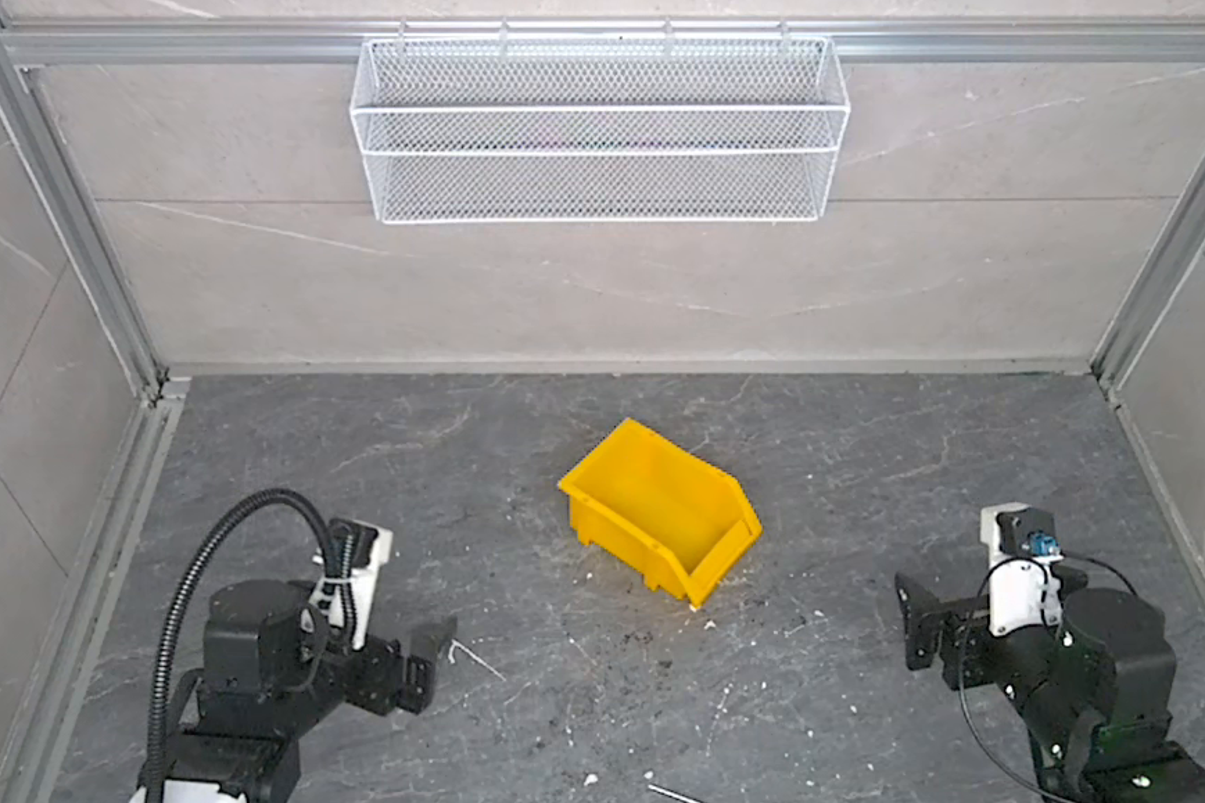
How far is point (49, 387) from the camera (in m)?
1.057
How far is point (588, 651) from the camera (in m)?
0.990
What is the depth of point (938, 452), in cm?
116.2
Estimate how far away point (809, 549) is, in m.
1.070
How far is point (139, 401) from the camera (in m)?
1.275
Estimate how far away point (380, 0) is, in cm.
92.5
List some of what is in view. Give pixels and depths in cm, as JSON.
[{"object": "white wire mesh basket", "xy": [419, 104], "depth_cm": 94.2}, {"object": "yellow plastic bin", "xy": [642, 498], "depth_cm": 109.3}]
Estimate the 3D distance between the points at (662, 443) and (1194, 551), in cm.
61.3
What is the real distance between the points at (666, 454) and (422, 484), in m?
0.275
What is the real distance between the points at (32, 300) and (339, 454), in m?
0.350
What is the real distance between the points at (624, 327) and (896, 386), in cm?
33.7
